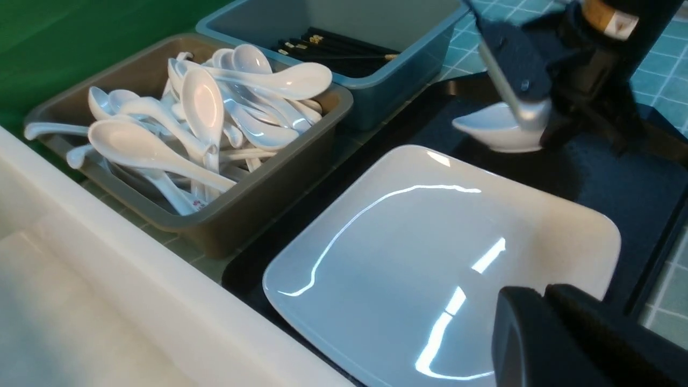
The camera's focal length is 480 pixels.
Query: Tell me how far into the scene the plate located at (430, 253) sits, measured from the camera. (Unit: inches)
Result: About 17.1in.
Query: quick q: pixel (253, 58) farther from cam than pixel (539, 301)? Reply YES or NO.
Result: YES.
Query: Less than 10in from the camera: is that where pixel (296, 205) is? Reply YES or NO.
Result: NO.
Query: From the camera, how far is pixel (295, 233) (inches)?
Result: About 18.5in.
